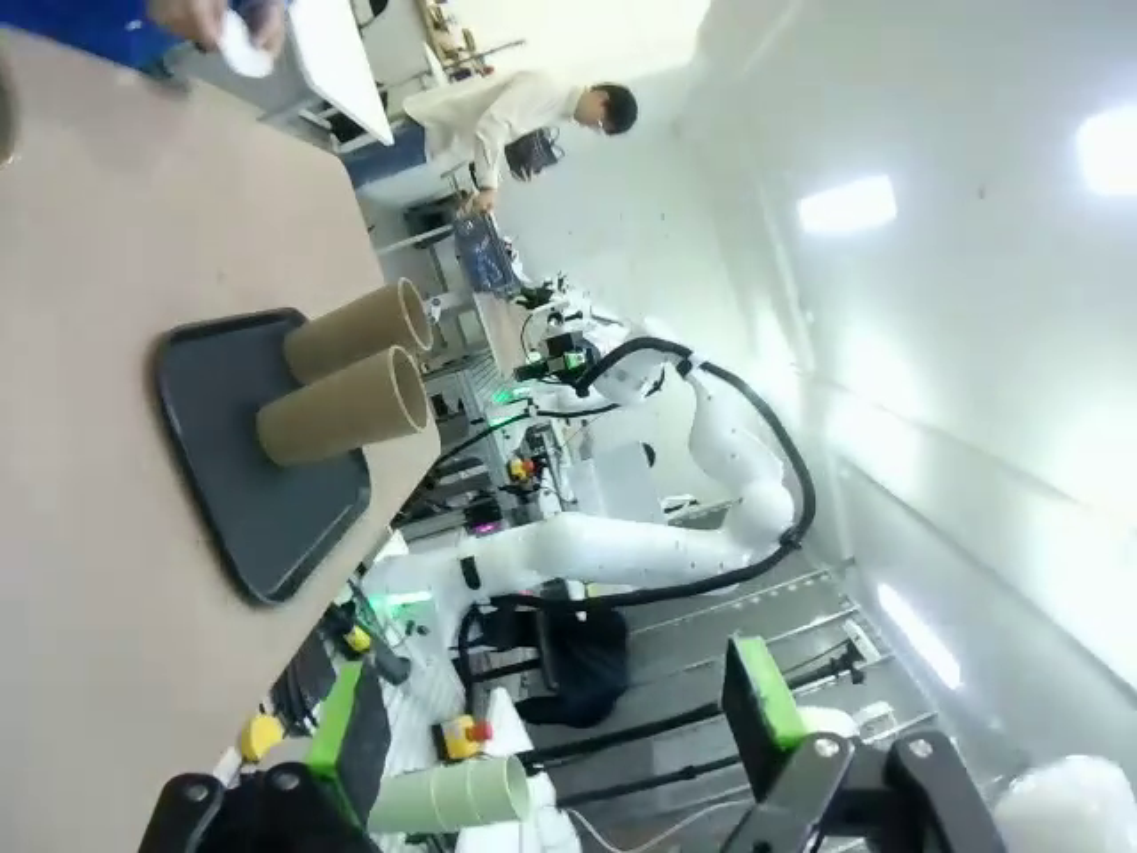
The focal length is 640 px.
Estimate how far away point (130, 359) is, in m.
0.42
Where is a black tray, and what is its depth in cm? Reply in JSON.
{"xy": [274, 519], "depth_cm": 56.2}
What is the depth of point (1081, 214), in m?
1.37
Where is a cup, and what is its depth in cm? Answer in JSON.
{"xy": [384, 318], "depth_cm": 65.5}
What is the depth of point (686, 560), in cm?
98.5
